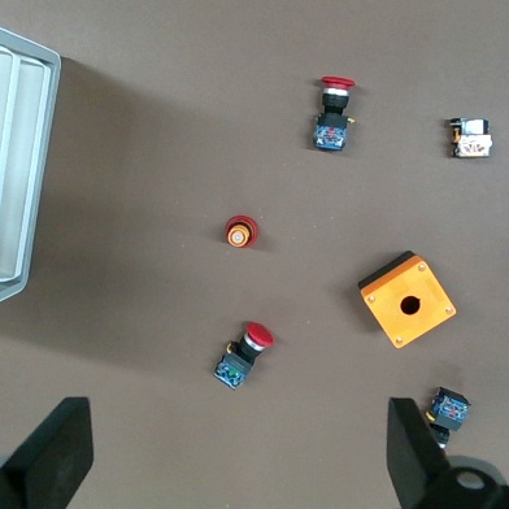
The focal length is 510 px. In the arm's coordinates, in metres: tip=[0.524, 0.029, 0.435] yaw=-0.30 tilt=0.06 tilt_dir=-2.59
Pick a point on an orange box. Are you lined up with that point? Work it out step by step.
Orange box: at (405, 299)
Going straight down, the gripper lands at: (289, 245)
Gap right in the picture ≈ 0.129 m
Gap up in the picture ≈ -0.055 m
Picture right, in the arm's axes = (cos(yaw), sin(yaw)) = (cos(-0.30), sin(-0.30)) = (0.955, -0.296)
Picture up, in the arm's axes = (-sin(yaw), cos(yaw)) = (0.296, 0.955)
Move = gap right · picture right + gap up · picture up = 0.129 · (0.955, -0.296) + (-0.055) · (0.296, 0.955) = (0.107, -0.091) m
Goal = tip + move = (0.524, 0.029) + (0.107, -0.091) = (0.631, -0.062) m
Length of the move = √(0.107² + (-0.091)²) = 0.140 m
Lined up (within 0.02 m)? 0.140 ≥ 0.02, so no
